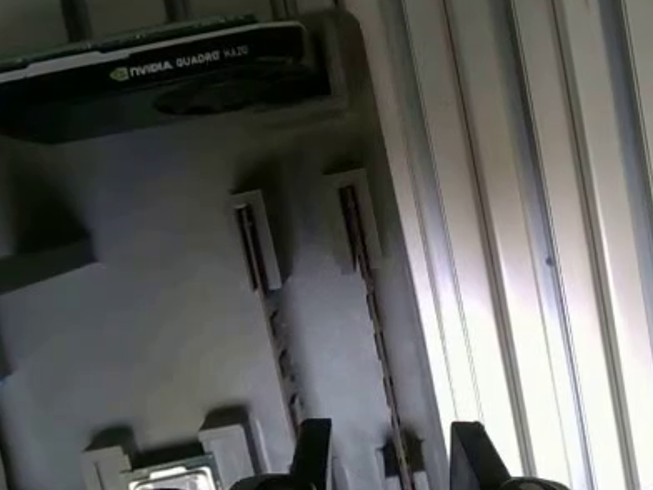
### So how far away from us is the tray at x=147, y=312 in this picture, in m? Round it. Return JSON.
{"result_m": 0.25}

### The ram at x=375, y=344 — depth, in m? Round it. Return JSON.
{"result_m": 0.25}

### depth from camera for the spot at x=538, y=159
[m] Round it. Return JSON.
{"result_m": 0.24}

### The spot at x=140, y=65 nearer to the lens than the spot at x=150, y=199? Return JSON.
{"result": true}

